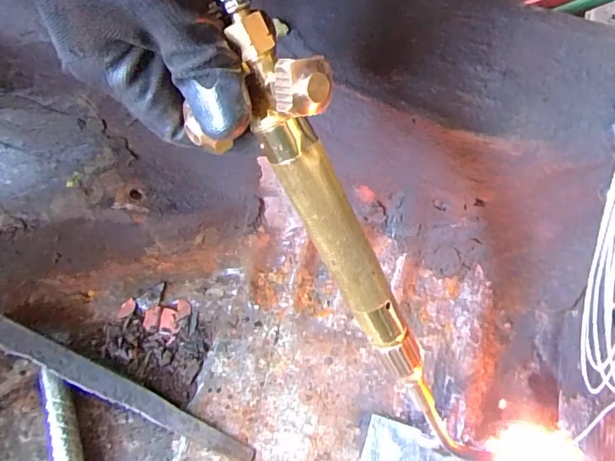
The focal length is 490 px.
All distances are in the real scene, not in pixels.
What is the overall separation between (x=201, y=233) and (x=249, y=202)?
5.0 centimetres

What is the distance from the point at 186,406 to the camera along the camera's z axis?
1.366ft

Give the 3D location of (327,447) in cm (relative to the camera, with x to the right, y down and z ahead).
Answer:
(1.6, 17.7, 40.3)

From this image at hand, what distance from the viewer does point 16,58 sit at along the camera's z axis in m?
0.400

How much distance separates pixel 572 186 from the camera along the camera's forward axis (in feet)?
1.139

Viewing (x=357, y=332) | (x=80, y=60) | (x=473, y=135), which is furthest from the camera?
(x=357, y=332)

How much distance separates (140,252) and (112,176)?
7.1 centimetres

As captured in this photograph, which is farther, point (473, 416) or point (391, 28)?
point (473, 416)

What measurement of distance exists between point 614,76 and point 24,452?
537 mm

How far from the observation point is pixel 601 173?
335mm

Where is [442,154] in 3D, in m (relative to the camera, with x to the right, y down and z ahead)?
(0.099, -0.056, 0.360)

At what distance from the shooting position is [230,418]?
16.34 inches

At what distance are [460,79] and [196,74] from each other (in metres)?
0.210

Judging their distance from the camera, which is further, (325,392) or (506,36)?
(325,392)

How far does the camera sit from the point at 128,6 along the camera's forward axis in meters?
0.179

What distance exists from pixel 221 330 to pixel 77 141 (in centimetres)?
20.5

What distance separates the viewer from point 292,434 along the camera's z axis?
16.08 inches

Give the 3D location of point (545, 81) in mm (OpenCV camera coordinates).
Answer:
(163, -102, 335)

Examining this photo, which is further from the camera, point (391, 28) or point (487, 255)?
point (487, 255)

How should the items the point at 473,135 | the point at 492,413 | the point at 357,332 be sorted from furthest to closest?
the point at 357,332 → the point at 492,413 → the point at 473,135

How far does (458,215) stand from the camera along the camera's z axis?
39.6 cm

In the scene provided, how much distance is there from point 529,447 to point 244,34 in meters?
0.352

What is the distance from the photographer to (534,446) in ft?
1.204
